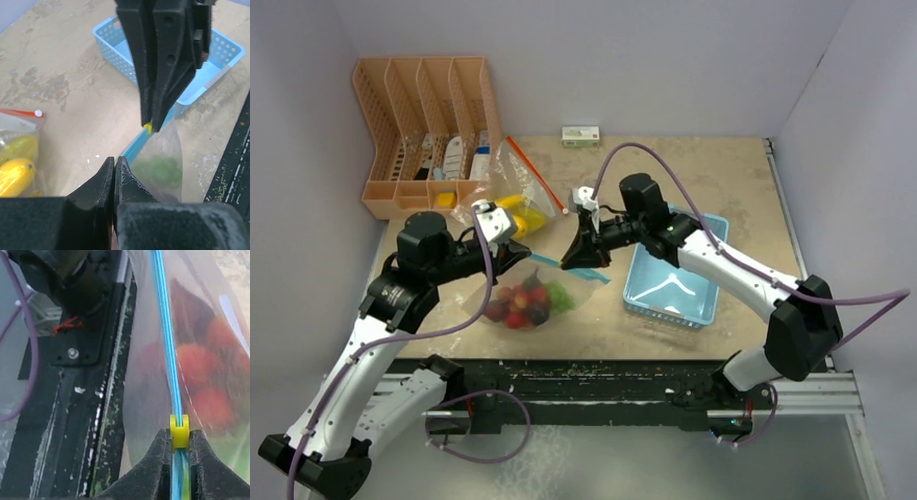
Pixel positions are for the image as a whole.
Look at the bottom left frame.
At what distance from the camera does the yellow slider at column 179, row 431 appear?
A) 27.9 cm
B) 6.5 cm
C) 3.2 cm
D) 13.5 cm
D
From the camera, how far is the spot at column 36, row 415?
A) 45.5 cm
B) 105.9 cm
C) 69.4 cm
A
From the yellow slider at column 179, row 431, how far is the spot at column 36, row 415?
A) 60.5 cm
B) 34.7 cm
B
